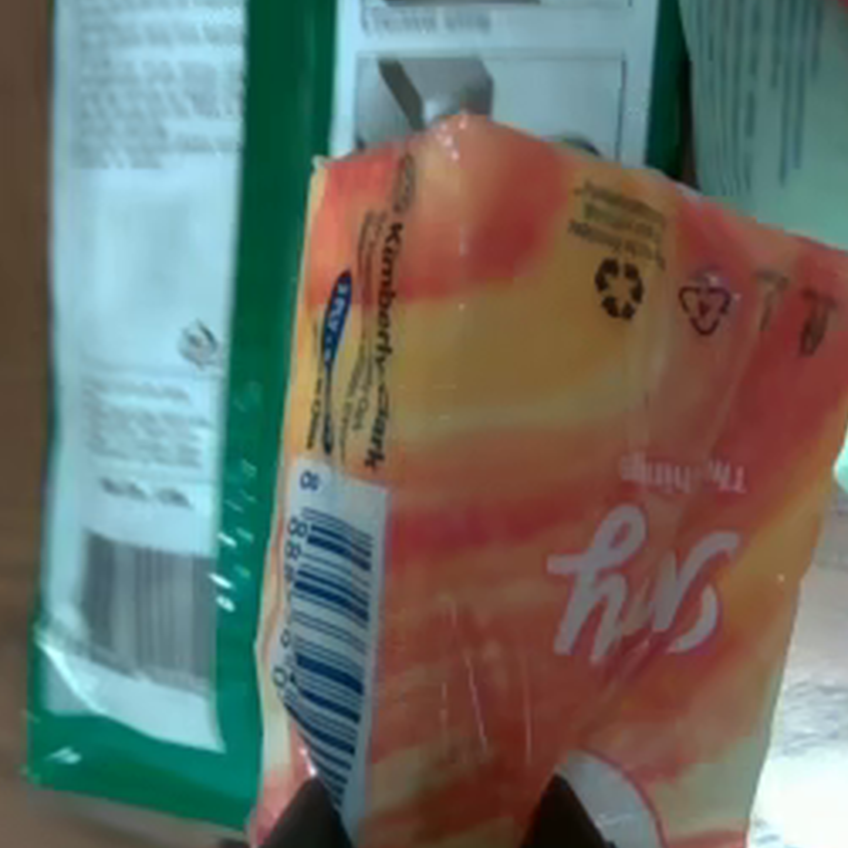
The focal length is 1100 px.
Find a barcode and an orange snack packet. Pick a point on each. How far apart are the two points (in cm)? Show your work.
Barcode: at (146, 586), depth ≈ 23.8 cm
Orange snack packet: at (582, 349), depth ≈ 7.5 cm
Offset across the image ≈ 7.8 cm
Depth offset = 23.8 - 7.5 = 16.3 cm
Distance = sqrt(offset across the image^2 + depth offset^2) = sqrt(7.8^2 + 16.3^2) = 18.1 cm
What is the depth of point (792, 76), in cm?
16.0
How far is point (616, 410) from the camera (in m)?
0.078
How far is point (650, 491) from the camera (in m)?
0.082
